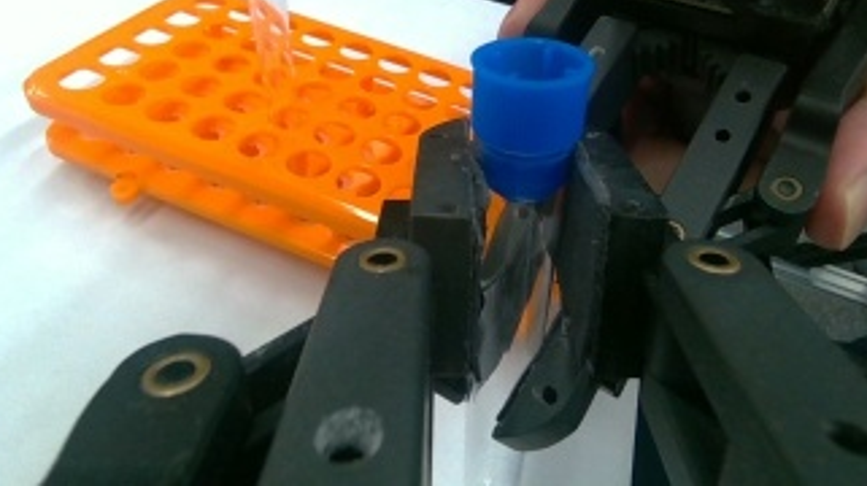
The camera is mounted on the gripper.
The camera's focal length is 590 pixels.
Input: How much jaw opening does the blue cap at 519,163 require in cm?
Output: 1.7 cm
Input: What's the biggest dimension of the blue cap at 519,163 in cm?
Output: 2.7 cm
Input: Depth check: which is nearer the camera, the orange rack or the blue cap at 519,163?
Output: the blue cap
